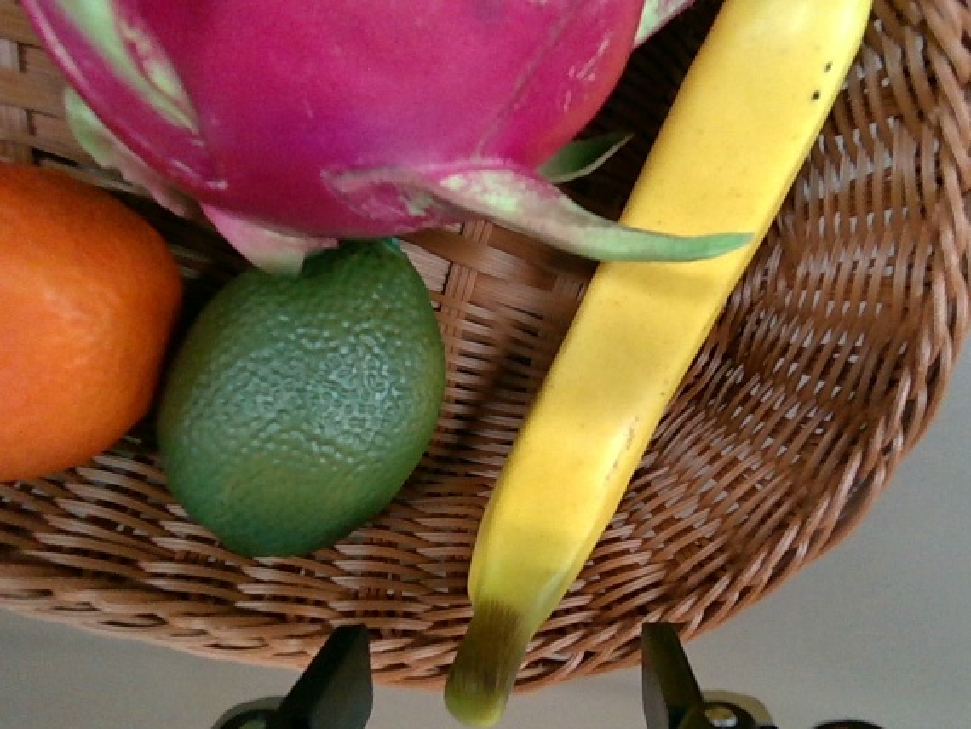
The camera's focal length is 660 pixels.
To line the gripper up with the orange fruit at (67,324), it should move 86 millimeters left and 80 millimeters up.
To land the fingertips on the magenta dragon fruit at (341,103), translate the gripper 19 millimeters left, 111 millimeters up and 58 millimeters back.
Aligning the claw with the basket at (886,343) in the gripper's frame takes 103 millimeters right and 76 millimeters up.
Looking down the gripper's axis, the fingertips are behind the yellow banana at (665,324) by 15 millimeters.
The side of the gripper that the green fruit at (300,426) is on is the left.
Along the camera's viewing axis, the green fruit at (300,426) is 148 millimeters out.
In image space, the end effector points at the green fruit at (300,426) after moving up.
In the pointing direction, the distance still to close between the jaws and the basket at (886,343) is 22 millimeters.
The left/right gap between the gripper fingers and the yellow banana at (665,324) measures 41 millimeters right.
